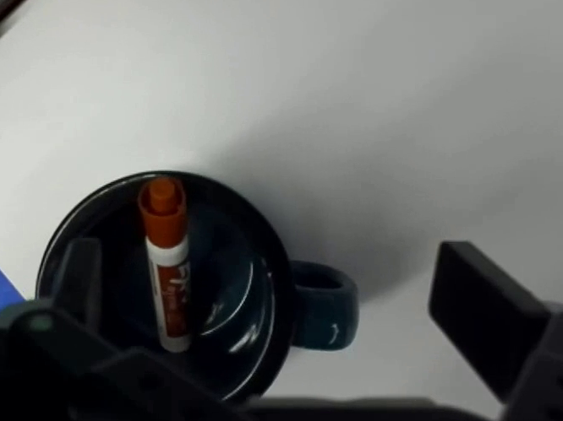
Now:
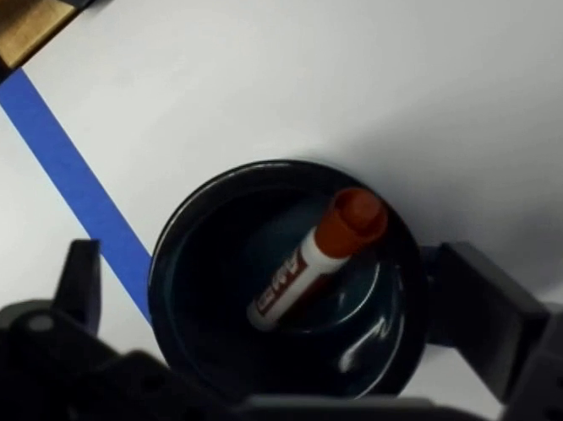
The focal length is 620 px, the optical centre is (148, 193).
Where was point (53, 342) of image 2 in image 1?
on the gripper
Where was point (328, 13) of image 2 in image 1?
[178, 68]
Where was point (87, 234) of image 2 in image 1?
out of view
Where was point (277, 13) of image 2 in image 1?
[132, 69]
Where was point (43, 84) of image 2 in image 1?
out of view
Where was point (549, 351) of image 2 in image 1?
on the gripper
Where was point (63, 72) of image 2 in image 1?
out of view
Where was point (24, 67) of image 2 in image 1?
out of view
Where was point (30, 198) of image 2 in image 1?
out of view
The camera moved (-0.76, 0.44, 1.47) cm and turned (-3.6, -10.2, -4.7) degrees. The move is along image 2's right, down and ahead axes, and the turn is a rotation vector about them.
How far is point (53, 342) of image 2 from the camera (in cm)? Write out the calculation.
Match in image 1: it moves with the camera, so can't triangulate
Depth: about 10.9 cm
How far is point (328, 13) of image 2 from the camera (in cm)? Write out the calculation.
Match in image 1: (178, 68)
Lens distortion: small
With the camera's turn undone = (178, 68) rotated by (3.6, 10.2, 4.7) degrees = (304, 31)
Shift in x = 304 - 328 = -24 px
Pixels from centre = 304 - 148 = 156 px
Depth = (focal length * move right - pixels from centre * move ahead) / shift = (620 * (-0.76) - 156 * 1.47) / (-24) = (-471.2 - 229.32) / (-24) = -700.52 / (-24) = 29.2 cm
